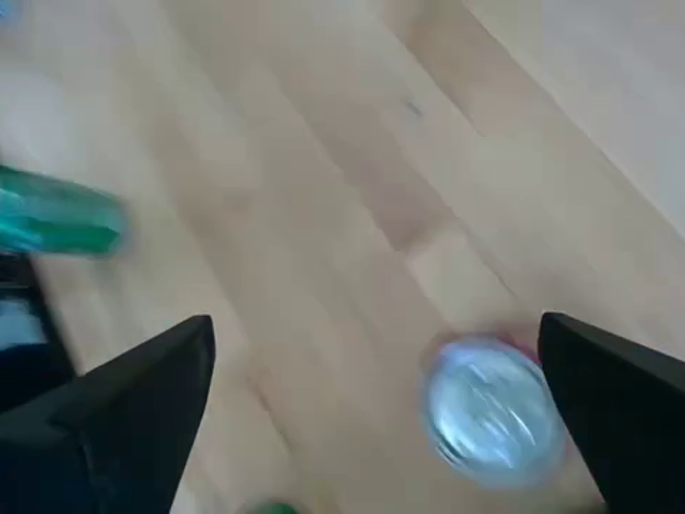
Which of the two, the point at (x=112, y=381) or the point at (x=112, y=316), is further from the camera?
The point at (x=112, y=316)
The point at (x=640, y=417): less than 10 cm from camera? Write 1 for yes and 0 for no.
1
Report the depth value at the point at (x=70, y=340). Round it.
~47 cm
